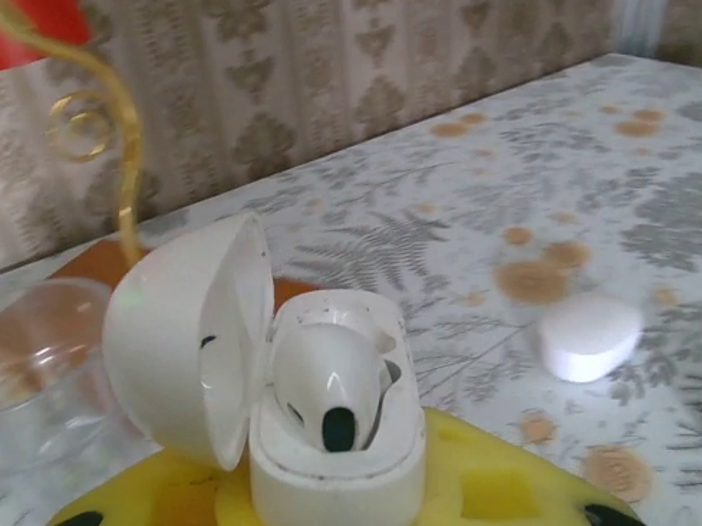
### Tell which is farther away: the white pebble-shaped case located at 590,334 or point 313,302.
the white pebble-shaped case located at 590,334

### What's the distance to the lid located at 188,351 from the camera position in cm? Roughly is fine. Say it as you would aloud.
six centimetres

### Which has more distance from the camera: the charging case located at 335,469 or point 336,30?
point 336,30

